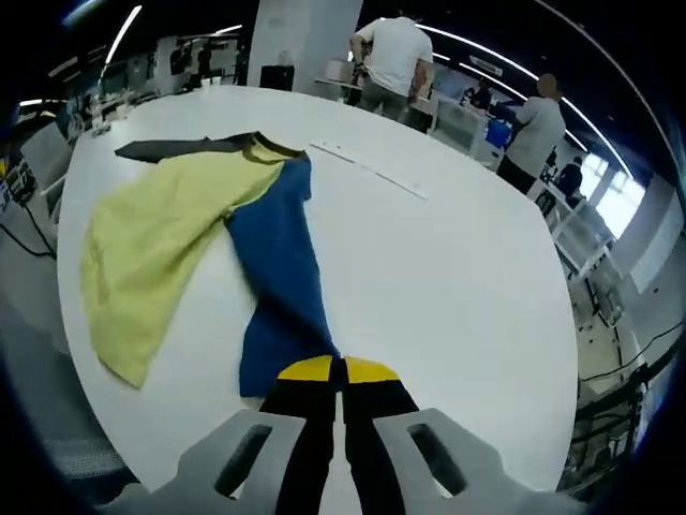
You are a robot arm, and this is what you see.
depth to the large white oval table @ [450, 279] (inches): 10.7
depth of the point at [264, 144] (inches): 15.9
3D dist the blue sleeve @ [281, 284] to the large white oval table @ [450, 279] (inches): 8.3
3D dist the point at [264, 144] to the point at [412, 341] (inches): 17.1
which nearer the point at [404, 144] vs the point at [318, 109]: point at [404, 144]
